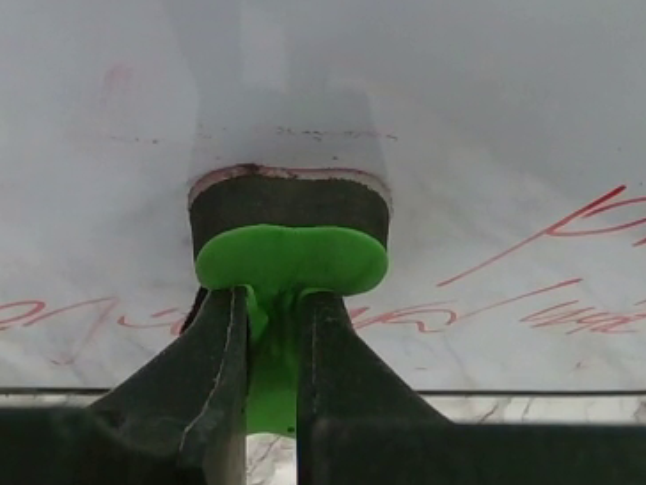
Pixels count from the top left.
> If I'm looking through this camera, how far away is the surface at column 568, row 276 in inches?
7.5 in
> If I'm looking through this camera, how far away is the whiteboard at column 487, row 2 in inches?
3.8 in
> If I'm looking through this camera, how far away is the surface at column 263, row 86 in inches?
4.2 in
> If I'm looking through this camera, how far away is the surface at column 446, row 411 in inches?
12.9 in
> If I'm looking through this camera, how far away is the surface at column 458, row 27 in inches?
3.9 in
